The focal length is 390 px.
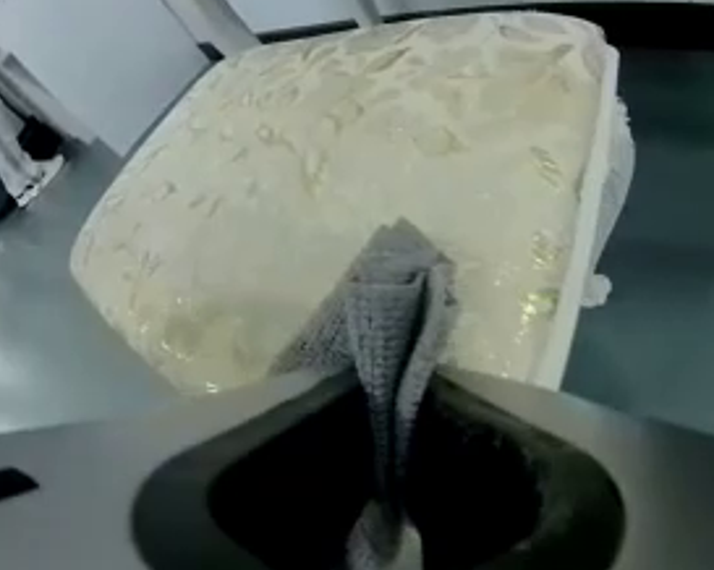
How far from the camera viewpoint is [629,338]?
0.459m

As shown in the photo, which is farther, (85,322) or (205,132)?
(85,322)

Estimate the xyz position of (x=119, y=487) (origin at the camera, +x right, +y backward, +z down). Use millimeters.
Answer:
(-38, -61, 35)

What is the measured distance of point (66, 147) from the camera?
6.428 feet

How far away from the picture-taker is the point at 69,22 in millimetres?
1076

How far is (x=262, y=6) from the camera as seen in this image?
1040mm

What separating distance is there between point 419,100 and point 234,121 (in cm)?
13.0

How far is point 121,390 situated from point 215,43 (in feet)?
2.686

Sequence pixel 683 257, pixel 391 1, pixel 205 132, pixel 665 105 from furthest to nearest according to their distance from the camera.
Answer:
pixel 391 1 > pixel 665 105 > pixel 683 257 > pixel 205 132

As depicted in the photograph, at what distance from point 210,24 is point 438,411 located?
0.693 metres

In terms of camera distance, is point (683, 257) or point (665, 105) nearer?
point (683, 257)

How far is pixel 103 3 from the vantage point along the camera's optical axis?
112.4 cm

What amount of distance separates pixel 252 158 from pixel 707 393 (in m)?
0.550

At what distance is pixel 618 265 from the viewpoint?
1.614 feet

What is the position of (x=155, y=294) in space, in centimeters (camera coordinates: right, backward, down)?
(-10.3, -19.9, 0.8)

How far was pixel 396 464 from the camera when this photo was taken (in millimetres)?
101

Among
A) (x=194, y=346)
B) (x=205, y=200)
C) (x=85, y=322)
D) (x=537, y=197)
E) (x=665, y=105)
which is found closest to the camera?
(x=537, y=197)

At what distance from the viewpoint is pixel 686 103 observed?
0.492 meters

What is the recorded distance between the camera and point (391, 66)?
0.183 m

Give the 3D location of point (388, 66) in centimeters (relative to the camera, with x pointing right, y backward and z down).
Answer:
(1.5, -18.4, -11.3)

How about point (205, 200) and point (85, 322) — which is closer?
point (205, 200)

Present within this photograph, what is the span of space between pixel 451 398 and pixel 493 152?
9.2cm

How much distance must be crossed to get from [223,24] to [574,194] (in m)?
0.664
